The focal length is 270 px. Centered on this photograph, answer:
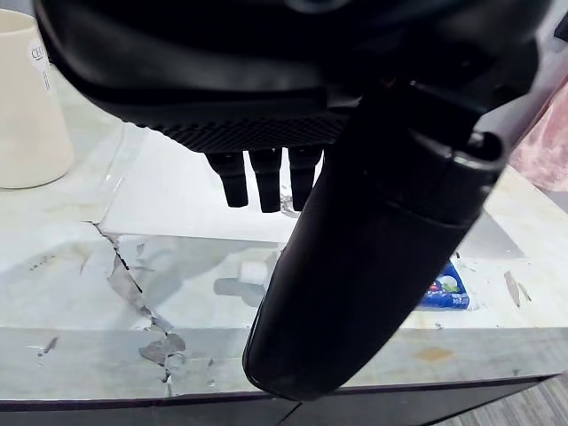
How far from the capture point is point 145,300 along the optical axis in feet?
0.588

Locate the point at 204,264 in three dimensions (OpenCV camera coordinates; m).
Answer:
(-0.071, 0.030, 0.208)

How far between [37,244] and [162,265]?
83 millimetres

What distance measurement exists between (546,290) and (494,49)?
348 mm

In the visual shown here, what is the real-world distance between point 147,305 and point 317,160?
14.7cm

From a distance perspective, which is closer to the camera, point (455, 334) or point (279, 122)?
point (279, 122)

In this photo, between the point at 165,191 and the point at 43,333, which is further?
the point at 165,191

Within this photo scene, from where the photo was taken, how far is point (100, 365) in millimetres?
196

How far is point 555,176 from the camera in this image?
692 mm

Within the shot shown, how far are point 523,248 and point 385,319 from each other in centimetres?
37.4

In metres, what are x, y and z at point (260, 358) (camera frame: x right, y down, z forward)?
(-0.010, 0.036, 0.073)

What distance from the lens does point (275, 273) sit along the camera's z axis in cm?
6.7

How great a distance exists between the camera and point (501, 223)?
36.2cm

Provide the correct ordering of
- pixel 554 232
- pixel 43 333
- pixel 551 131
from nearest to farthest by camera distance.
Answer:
pixel 43 333 → pixel 554 232 → pixel 551 131

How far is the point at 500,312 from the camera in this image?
247mm

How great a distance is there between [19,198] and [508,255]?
0.473 metres

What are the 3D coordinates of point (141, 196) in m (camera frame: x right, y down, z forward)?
(-0.140, -0.025, 0.243)

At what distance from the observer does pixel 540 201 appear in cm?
43.3

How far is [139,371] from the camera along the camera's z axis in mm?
210

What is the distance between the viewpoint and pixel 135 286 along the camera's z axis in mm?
184

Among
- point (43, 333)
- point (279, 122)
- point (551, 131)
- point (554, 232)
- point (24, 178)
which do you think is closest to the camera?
point (279, 122)

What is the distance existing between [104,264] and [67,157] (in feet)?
0.350
